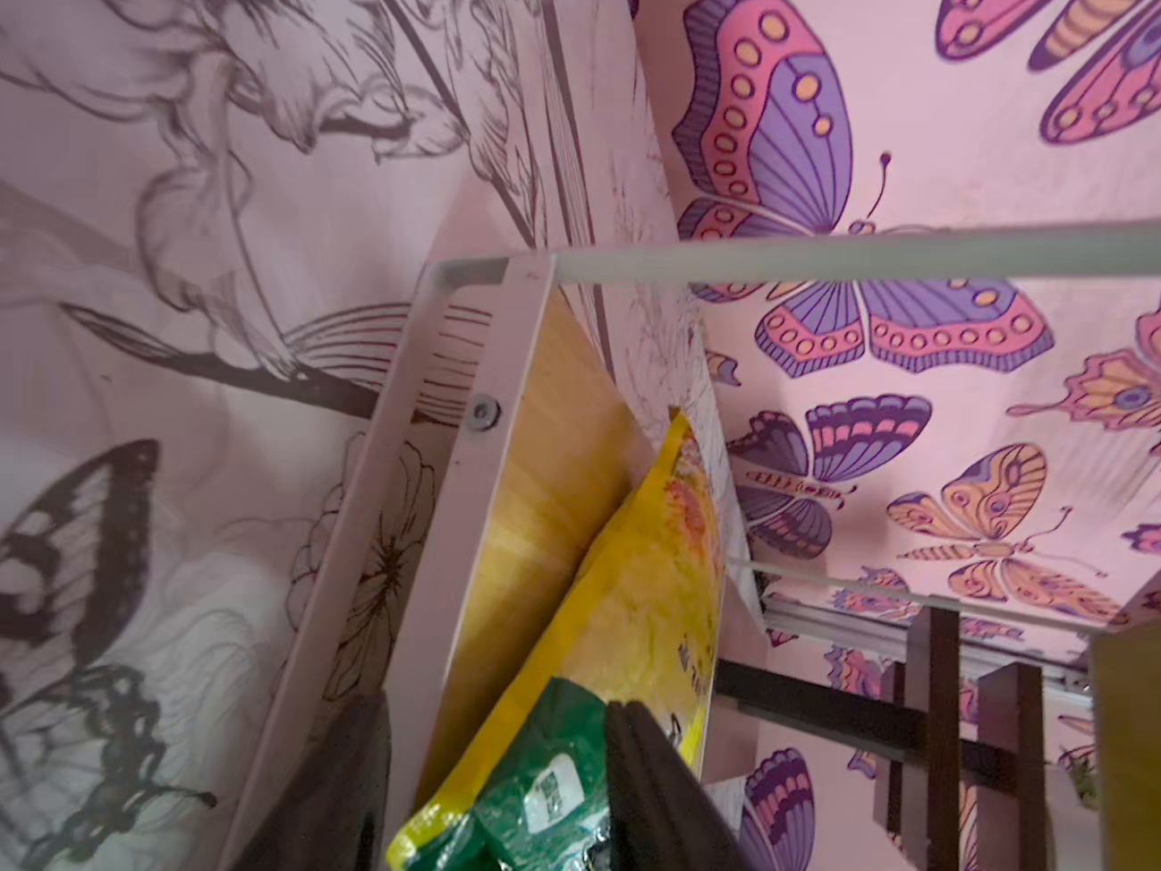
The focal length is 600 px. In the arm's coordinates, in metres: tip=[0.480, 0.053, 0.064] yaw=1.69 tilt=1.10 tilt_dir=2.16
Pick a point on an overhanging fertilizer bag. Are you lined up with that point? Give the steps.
Overhanging fertilizer bag: at (507, 849)
Where the gripper would land if it went straight down: (413, 700)
Error right in the image: about 0.007 m
Error up in the image: about -0.025 m
Image right, in the arm's axes = (cos(yaw), sin(yaw)) = (cos(1.69), sin(1.69)) = (-0.119, 0.993)
Image up, in the arm's axes = (-sin(yaw), cos(yaw)) = (-0.993, -0.119)
Move = error right * image right + error up * image up = 0.007 * (-0.119, 0.993) + (-0.025) * (-0.993, -0.119) = (0.024, 0.010) m
Target = tip + move = (0.480, 0.053) + (0.024, 0.010) = (0.504, 0.063) m
Distance to move = sqrt(0.024^2 + 0.010^2) = 0.026 m
Lined up (within 0.02 m)? 0.026 >= 0.02, so no
